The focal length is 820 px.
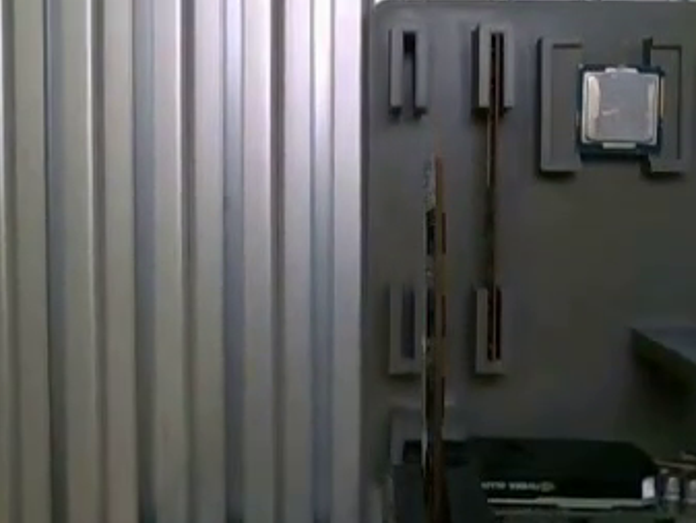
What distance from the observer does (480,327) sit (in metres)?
0.336

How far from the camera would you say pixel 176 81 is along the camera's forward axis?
359 millimetres

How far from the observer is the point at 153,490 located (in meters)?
0.374

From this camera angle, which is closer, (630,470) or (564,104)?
(630,470)

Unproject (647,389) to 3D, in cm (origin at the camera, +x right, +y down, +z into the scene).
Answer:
(13.3, 5.7, 35.9)

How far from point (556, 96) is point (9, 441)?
287mm

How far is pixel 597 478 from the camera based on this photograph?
29.0cm

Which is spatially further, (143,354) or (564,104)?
(143,354)

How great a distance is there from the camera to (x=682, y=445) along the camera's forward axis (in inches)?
14.21

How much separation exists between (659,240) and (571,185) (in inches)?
1.83

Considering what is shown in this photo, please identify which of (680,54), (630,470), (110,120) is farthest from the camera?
(110,120)

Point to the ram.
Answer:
(432,354)

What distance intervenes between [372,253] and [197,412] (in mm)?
107

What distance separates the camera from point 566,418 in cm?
36.0

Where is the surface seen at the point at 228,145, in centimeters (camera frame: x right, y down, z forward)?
(-5.3, -5.1, 36.1)

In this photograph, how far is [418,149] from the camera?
352 mm

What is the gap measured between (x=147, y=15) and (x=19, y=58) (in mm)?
60

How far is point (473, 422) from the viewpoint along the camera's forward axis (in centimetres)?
36.1
